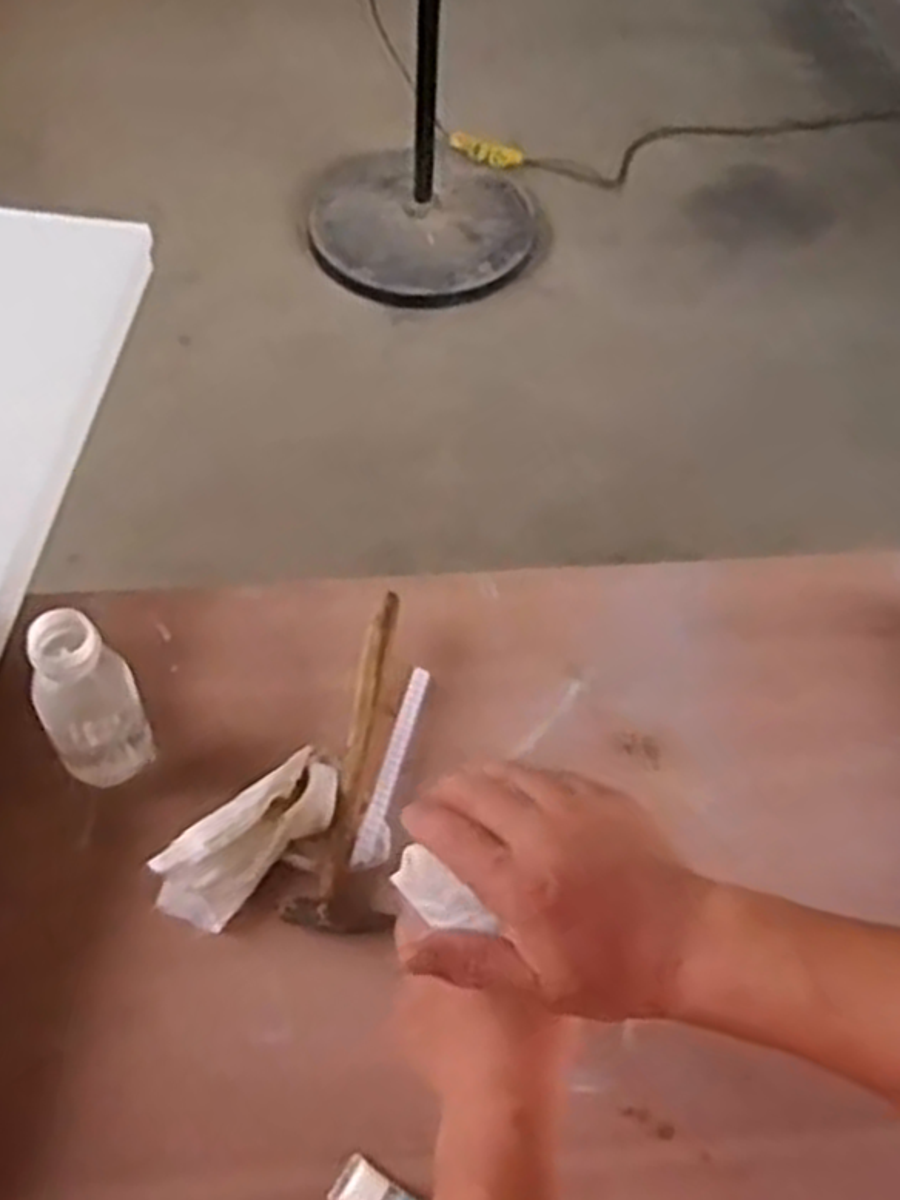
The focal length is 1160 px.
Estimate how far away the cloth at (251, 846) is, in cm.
74.7
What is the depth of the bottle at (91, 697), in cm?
73.5
